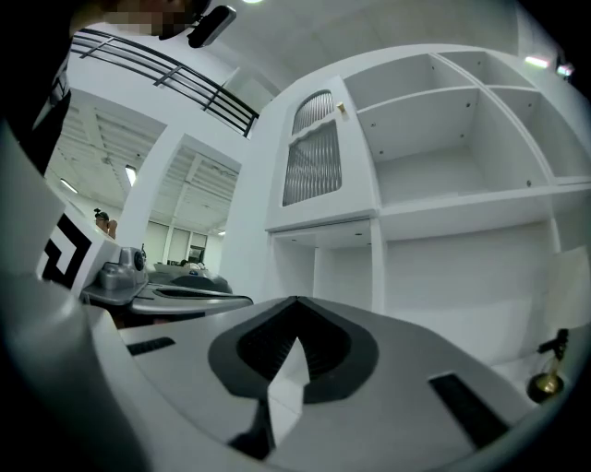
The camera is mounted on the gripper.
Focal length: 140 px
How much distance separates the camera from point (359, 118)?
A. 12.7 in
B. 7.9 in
A. 12.7 in
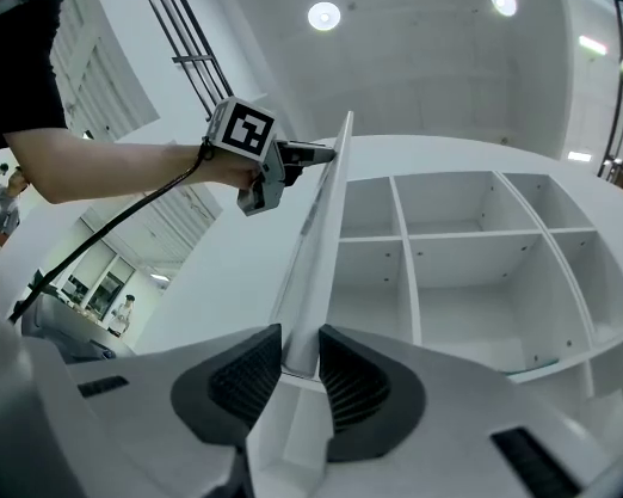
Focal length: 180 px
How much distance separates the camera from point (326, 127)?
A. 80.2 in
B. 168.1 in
B. 168.1 in
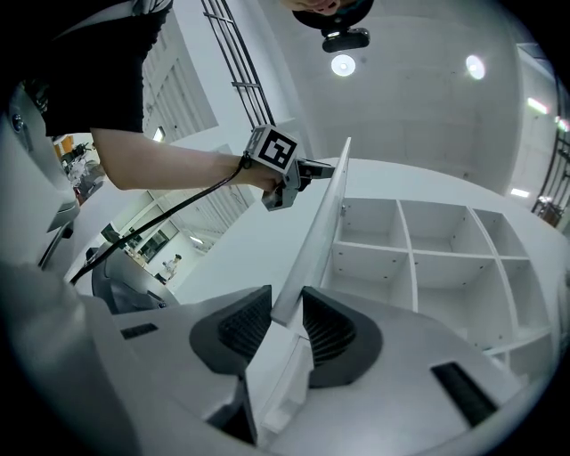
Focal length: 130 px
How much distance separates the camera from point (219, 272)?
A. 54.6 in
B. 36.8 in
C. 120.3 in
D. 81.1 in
B. 36.8 in
